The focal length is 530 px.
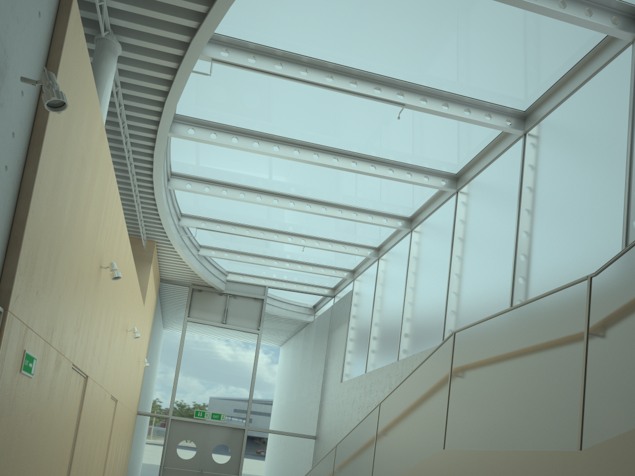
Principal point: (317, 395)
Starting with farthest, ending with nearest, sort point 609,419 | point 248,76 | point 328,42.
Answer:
point 248,76 → point 328,42 → point 609,419

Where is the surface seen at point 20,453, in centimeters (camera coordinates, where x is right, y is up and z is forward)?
(-209, -41, 371)

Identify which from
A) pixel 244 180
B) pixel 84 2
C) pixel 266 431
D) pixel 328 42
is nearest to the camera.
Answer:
pixel 84 2

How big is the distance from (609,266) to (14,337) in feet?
11.4

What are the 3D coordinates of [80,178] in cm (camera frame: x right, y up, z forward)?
(-186, 171, 414)

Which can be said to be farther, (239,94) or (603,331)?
(239,94)

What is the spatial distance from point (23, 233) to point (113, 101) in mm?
4255

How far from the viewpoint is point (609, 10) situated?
200 inches

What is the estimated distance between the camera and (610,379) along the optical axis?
275cm

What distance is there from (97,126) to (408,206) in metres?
6.35

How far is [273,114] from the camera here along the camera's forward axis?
23.3ft

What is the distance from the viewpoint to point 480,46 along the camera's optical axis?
566 centimetres

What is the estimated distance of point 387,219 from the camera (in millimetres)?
9961

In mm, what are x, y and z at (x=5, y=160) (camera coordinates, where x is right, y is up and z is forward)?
(-1670, 1260, 2818)

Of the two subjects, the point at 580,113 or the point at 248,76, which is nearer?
the point at 580,113

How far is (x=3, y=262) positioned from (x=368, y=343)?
894 centimetres

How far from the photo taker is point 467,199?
26.4 ft

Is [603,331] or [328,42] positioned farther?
[328,42]

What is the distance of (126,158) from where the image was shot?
7.20 meters

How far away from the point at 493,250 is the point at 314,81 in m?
3.10

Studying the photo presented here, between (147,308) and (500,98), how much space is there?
7930 millimetres

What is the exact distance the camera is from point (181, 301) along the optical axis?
1387 centimetres

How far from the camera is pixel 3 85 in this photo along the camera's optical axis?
2648 millimetres
